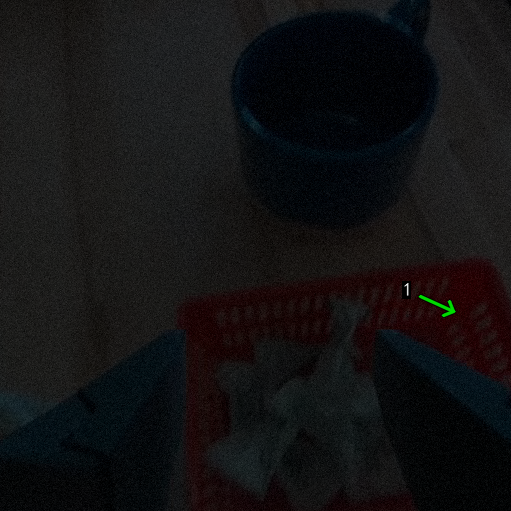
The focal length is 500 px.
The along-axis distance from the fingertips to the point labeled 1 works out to 14.0 cm.
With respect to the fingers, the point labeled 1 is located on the right.
